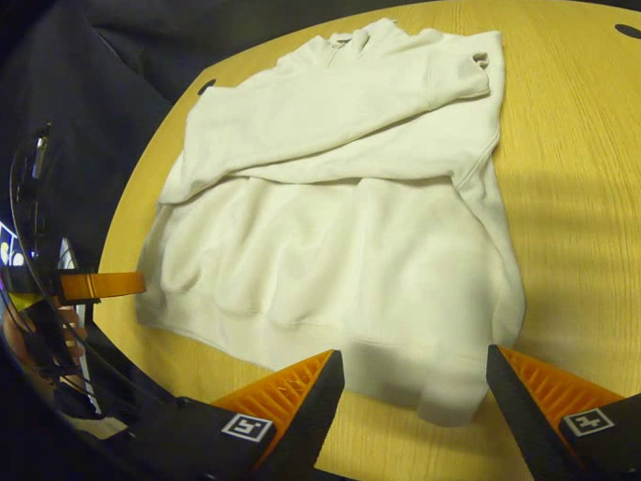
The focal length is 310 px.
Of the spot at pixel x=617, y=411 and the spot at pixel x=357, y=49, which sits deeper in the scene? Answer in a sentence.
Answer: As for the spot at pixel x=617, y=411 and the spot at pixel x=357, y=49, the farther away is the spot at pixel x=357, y=49.
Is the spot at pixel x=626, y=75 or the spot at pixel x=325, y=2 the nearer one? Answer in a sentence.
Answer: Out of the spot at pixel x=626, y=75 and the spot at pixel x=325, y=2, closest to the camera is the spot at pixel x=626, y=75.
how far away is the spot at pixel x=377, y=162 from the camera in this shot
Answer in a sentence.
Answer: The distance from the camera to the spot at pixel x=377, y=162 is 232mm.
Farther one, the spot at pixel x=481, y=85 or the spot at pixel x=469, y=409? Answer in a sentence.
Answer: When the spot at pixel x=481, y=85 and the spot at pixel x=469, y=409 are compared by camera distance, the farther is the spot at pixel x=481, y=85.
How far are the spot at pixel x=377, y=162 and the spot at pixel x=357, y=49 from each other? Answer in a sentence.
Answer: The distance of the spot at pixel x=377, y=162 from the spot at pixel x=357, y=49 is about 277mm.
